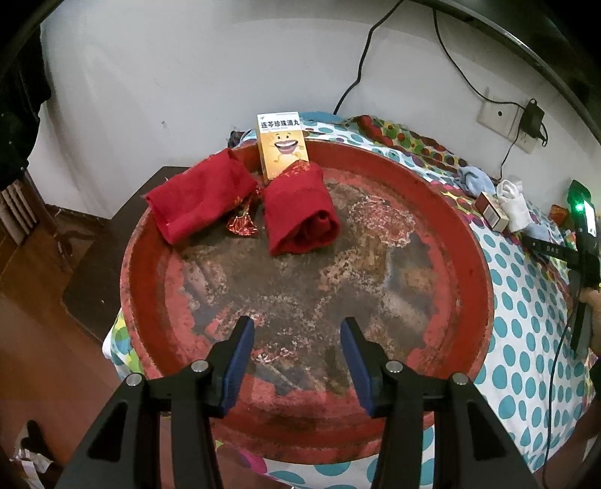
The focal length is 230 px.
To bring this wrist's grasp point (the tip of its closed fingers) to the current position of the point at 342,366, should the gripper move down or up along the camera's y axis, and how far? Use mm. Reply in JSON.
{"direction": "down", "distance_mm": 39}

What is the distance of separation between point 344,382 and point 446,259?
0.545 ft

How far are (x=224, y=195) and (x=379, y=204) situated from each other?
0.173m

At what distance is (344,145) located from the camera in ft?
0.877

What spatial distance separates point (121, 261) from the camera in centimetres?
35.7

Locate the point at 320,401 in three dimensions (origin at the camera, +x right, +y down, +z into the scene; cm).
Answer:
(1.6, 9.2, 12.8)

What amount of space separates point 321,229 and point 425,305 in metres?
0.112

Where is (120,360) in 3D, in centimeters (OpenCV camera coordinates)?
(-16.3, 9.5, 15.0)

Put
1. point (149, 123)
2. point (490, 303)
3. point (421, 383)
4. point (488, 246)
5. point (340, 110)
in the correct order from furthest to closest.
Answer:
point (149, 123) → point (340, 110) → point (488, 246) → point (490, 303) → point (421, 383)

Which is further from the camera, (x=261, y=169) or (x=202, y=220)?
(x=261, y=169)

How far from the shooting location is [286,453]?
0.257ft

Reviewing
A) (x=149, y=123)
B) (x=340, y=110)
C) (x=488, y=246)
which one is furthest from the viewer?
(x=149, y=123)

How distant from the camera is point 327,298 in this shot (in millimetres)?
177

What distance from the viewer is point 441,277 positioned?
7.59 inches

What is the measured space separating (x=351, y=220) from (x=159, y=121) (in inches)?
22.90

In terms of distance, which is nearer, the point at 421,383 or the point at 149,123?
the point at 421,383

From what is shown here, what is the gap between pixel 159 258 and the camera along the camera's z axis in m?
0.184

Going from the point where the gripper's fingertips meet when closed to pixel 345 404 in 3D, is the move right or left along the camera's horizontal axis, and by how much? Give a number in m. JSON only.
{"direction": "right", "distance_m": 0.033}

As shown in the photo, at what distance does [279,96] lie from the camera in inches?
14.79

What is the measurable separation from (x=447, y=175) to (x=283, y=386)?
16.12 inches

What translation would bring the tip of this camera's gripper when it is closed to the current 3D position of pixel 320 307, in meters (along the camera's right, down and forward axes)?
(0.018, 0.003, 0.041)

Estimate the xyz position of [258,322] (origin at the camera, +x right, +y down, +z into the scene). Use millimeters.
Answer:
(-28, 47, 161)

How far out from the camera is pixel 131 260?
0.144 metres

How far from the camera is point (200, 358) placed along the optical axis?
0.458 ft

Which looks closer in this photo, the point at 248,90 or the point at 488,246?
the point at 488,246

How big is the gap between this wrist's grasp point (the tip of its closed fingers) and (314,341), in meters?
0.036

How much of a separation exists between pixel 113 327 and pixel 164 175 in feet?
1.714
